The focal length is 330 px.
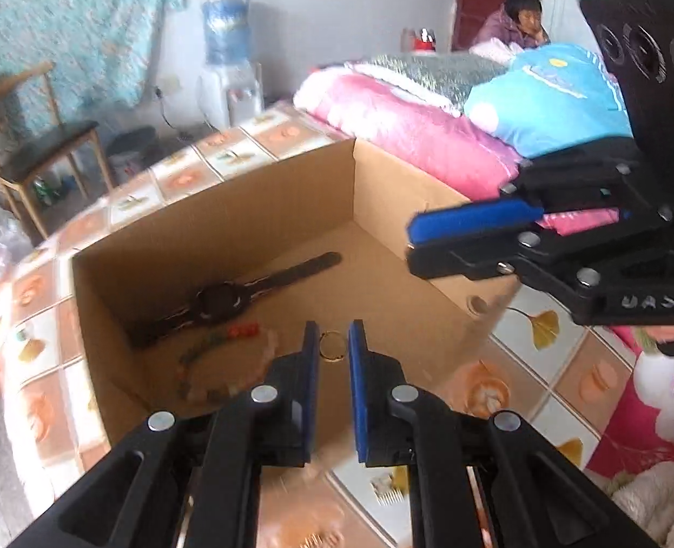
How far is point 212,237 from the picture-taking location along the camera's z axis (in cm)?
28.7

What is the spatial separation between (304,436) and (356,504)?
0.182m

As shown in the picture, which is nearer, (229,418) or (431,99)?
(229,418)

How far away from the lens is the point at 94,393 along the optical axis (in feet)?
0.452

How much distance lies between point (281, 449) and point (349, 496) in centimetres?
18.2

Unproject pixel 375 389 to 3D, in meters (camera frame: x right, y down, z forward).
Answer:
(0.010, 0.031, 0.086)

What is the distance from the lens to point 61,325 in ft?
0.922

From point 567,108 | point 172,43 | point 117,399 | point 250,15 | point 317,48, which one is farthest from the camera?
point 317,48

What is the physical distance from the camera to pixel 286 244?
1.160 ft

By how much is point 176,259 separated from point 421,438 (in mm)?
269

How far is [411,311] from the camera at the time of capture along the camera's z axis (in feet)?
1.031

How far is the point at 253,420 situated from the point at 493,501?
58 millimetres

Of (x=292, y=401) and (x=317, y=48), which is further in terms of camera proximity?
(x=317, y=48)

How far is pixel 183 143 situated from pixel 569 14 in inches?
108.43

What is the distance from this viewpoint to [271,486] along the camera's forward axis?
0.206 meters

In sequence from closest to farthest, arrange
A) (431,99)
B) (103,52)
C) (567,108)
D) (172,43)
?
(567,108), (431,99), (103,52), (172,43)

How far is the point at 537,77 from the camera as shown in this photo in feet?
1.276

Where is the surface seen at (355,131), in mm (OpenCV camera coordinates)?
(35, -271, 591)

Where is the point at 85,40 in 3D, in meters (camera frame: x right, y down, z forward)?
(-1.213, -1.084, 0.938)

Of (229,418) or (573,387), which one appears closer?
(229,418)

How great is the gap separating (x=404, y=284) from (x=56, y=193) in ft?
5.822

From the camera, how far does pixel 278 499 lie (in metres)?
0.199

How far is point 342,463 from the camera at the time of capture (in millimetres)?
220
